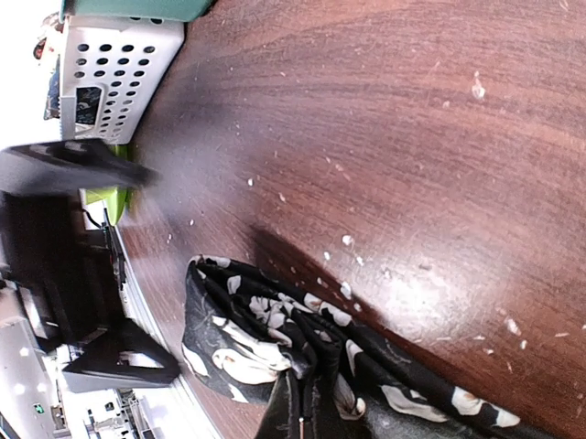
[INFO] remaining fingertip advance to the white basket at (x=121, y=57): 135 mm
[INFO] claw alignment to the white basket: left: 122 mm, up: 120 mm
